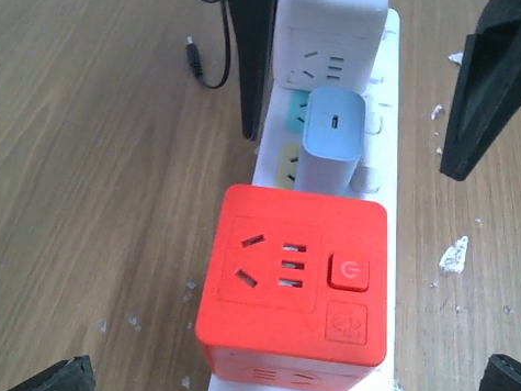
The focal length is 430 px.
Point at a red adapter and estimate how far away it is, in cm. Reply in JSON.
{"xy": [293, 309], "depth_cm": 13.4}
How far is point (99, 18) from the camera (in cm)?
32.6
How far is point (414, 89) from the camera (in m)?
0.31
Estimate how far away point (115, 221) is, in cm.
24.5
